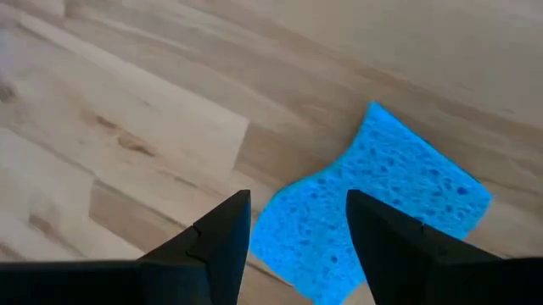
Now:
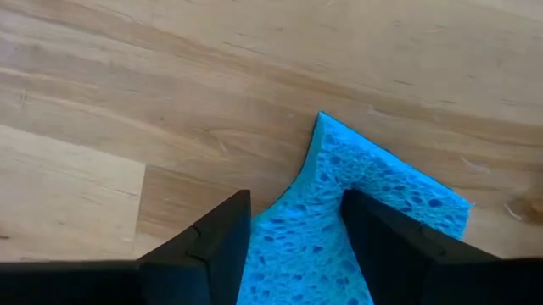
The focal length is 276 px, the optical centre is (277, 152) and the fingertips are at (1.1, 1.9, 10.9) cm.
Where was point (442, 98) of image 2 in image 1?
[503, 107]
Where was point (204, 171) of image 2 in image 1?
[290, 133]
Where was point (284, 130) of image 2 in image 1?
[356, 112]
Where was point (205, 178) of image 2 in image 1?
[290, 138]
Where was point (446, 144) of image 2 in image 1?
[497, 146]
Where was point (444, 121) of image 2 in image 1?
[498, 126]
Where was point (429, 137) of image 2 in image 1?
[482, 137]
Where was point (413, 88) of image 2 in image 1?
[474, 94]
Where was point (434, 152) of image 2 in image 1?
[484, 150]
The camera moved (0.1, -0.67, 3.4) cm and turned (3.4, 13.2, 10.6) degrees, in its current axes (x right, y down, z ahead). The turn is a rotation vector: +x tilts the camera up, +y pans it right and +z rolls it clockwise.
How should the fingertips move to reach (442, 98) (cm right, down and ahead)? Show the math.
Same point in image 1: (503, 107)
Lens distortion: small
Corrected for the turn = (503, 107) rotated by (-3.4, -13.2, -10.6) degrees = (402, 99)
Parallax in x = 402 - 442 = -40 px
Pixels from centre = 402 - 277 = 125 px
Depth = (focal length · move right - pixels from centre · move ahead) / parallax = (276 · 0.1 - 125 · 3.4) / (-40) = (27.6 - 425) / (-40) = -397.4 / (-40) = 9.9 cm
Right of the camera = (x - centre x) · depth / focal length = (442 - 277) · 9.9 / 276 = 5.9 cm
Down from the camera = (y - centre y) · depth / focal length = (98 - 152) · 9.9 / 276 = -1.9 cm
From the fingertips = (right, down, depth) - fingertips = (5.9, -1.9, 9.9) - (1.1, 1.9, 10.9) = (4.8, -3.8, -1.0) cm
Between the fingers? no
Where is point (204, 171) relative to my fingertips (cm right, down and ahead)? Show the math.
Same point in image 1: (290, 133)
Lens distortion: small
Corrected for the turn = (290, 133) rotated by (-3.4, -13.2, -10.6) degrees = (224, 153)
Parallax in x = 224 - 204 = 20 px
Pixels from centre = 224 - 277 = -53 px
Depth = (focal length · move right - pixels from centre · move ahead) / parallax = (276 · 0.1 - (-53) · 3.4) / 20 = (27.6 - (-180.2)) / 20 = 207.8 / 20 = 10.4 cm
Right of the camera = (x - centre x) · depth / focal length = (204 - 277) · 10.4 / 276 = -2.8 cm
Down from the camera = (y - centre y) · depth / focal length = (171 - 152) · 10.4 / 276 = 0.7 cm
From the fingertips = (right, down, depth) - fingertips = (-2.8, 0.7, 10.4) - (1.1, 1.9, 10.9) = (-3.9, -1.2, -0.5) cm
Between the fingers? maybe
